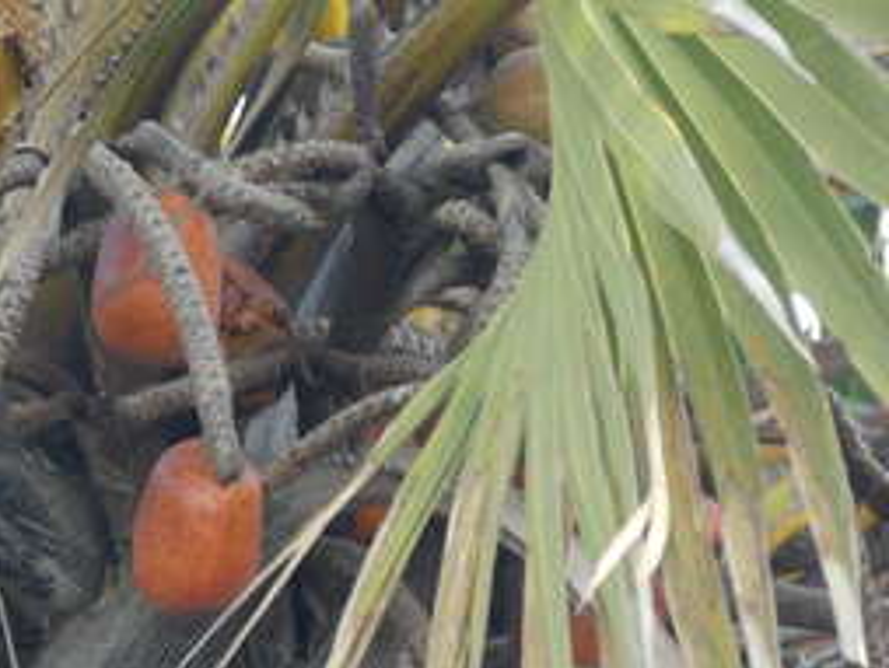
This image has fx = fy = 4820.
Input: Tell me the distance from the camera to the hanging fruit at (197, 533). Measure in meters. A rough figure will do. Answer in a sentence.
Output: From the lens, the hanging fruit at (197, 533) is about 2.0 m away.
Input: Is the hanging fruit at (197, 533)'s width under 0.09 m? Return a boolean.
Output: True
